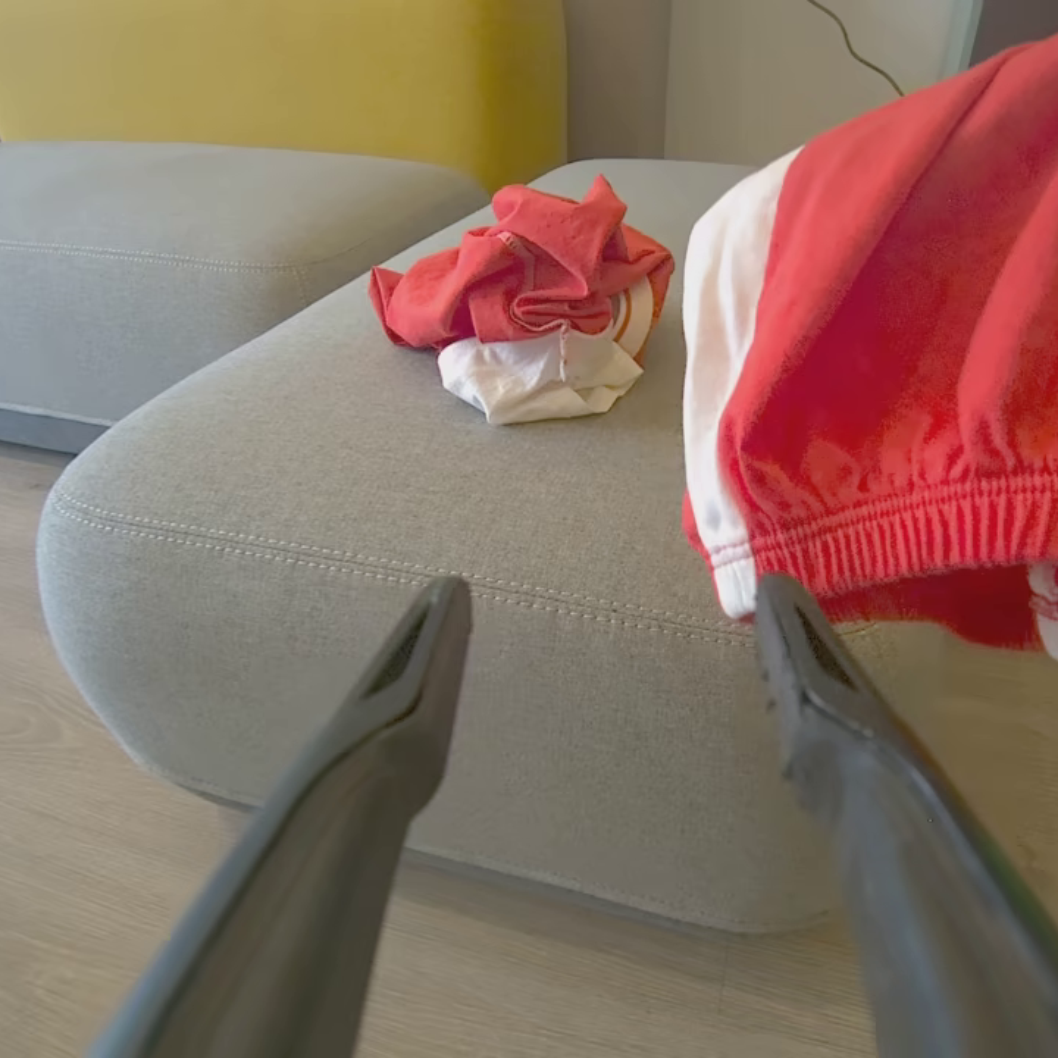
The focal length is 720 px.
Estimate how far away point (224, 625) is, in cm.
40.9
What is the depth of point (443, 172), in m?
1.10
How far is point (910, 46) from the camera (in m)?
1.34
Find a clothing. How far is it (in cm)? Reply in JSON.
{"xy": [532, 303], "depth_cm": 38.5}
